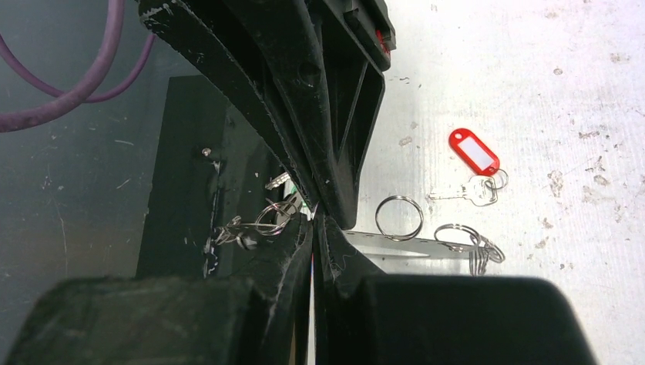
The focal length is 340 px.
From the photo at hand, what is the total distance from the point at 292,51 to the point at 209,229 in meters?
0.232

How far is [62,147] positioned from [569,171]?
1.629 feet

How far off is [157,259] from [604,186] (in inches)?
15.12

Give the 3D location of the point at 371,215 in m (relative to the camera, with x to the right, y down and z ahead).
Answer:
(0.041, 0.028, 0.287)

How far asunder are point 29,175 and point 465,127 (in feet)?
1.493

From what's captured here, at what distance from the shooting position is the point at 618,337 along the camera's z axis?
23.5cm

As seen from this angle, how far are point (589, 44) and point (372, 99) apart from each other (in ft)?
0.833

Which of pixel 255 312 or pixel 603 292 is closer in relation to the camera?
pixel 255 312

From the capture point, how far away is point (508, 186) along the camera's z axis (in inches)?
10.77

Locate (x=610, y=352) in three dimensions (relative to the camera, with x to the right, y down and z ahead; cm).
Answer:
(20.2, 11.9, 23.4)

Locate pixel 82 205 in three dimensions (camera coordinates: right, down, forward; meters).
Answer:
(-0.248, 0.023, 0.340)

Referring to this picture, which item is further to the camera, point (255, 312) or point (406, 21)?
point (406, 21)

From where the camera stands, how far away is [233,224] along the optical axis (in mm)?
304

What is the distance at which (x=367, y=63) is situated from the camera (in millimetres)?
156

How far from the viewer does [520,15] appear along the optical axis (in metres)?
0.311

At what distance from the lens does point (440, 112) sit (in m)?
0.300

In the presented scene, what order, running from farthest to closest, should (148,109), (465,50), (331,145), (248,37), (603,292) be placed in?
(148,109) > (465,50) > (603,292) > (331,145) > (248,37)

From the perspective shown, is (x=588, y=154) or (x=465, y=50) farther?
(x=465, y=50)

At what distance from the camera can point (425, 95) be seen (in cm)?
30.6

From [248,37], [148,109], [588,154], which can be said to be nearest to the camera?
[248,37]

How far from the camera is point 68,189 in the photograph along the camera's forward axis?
13.67 inches

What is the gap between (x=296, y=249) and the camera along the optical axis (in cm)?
9.9

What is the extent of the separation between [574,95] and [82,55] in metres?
0.520
